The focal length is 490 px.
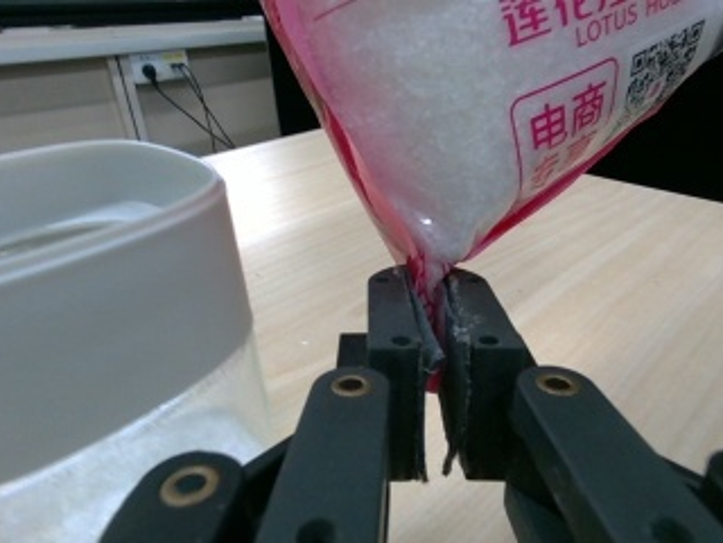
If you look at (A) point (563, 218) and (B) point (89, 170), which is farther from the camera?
(A) point (563, 218)

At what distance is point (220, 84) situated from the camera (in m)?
1.50

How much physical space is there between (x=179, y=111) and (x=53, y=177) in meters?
1.48

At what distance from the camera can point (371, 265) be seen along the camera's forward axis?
0.29m

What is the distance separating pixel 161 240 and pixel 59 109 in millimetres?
1475

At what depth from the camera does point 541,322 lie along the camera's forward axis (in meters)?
0.23

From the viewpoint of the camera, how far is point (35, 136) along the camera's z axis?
1286mm

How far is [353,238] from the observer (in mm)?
322

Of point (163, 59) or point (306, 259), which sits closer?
point (306, 259)

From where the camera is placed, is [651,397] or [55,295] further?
[651,397]

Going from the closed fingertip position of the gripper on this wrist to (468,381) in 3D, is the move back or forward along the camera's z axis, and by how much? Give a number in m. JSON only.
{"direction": "back", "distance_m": 0.034}

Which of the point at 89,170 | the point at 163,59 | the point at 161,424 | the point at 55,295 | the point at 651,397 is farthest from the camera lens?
the point at 163,59

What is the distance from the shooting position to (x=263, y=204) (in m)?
0.39

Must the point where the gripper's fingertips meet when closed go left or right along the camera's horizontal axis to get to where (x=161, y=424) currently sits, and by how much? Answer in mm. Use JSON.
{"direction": "left", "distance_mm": 55}

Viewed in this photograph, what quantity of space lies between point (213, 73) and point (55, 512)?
1565mm

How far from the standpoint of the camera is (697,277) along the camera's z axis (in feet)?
0.82

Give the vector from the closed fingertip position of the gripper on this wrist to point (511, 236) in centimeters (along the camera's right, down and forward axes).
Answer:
(8.1, -2.9, 19.9)

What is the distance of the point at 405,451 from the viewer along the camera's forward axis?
0.264ft

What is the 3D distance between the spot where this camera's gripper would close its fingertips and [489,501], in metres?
0.08

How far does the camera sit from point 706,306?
22.7 cm

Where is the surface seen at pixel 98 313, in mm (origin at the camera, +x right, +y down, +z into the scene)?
(-44, 7, 83)

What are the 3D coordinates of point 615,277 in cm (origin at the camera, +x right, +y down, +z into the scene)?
(13.7, 0.3, 25.7)

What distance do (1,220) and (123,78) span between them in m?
1.43

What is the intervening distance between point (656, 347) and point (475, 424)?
16.5 cm

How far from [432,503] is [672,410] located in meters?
0.10

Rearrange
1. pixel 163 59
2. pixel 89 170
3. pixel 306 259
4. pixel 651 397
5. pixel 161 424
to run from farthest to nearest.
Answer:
pixel 163 59
pixel 306 259
pixel 651 397
pixel 89 170
pixel 161 424

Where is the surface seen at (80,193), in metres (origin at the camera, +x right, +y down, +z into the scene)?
(-0.076, -0.021, 0.134)
